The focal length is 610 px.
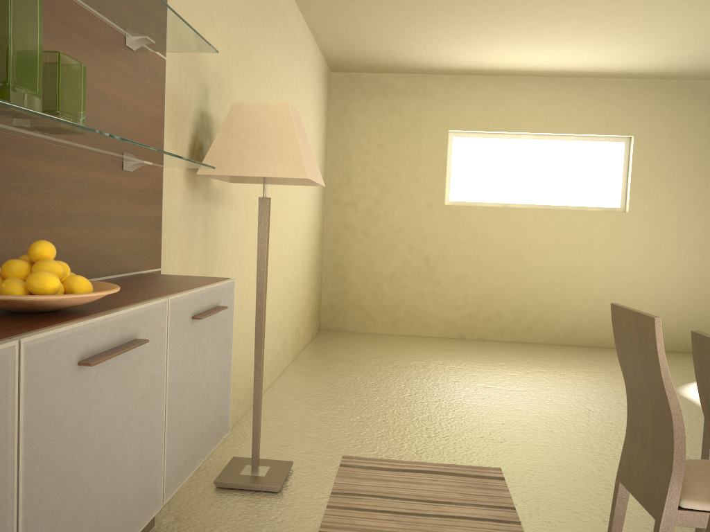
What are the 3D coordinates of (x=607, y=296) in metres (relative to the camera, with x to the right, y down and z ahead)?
(2.84, 0.35, 6.91)

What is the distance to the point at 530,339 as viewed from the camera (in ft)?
23.0

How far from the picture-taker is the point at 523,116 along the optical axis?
22.6 ft

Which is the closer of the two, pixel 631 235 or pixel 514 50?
pixel 514 50

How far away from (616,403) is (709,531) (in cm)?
324

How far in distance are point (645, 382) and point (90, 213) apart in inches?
71.3

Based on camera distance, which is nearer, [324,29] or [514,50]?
[324,29]

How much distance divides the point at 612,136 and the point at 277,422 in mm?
5111

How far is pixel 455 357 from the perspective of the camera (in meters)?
6.08

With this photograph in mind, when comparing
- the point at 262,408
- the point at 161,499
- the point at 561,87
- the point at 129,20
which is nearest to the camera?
the point at 161,499

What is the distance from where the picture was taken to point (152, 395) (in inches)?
60.9

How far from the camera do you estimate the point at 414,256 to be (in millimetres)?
7083

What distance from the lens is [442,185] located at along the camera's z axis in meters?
7.01

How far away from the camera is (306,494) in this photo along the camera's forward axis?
2831 mm

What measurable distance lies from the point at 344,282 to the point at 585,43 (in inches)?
139

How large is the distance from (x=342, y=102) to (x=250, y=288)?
12.3 ft

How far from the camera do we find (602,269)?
690 centimetres

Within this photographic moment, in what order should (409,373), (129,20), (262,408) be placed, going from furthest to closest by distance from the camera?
(409,373) > (262,408) > (129,20)

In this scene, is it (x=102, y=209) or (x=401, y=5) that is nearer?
(x=102, y=209)

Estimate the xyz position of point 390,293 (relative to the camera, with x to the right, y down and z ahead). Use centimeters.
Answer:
(41, 32, 713)

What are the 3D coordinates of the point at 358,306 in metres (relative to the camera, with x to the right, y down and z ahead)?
(0.04, 0.47, 7.18)

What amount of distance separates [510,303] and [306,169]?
487 cm

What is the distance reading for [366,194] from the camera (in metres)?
7.09
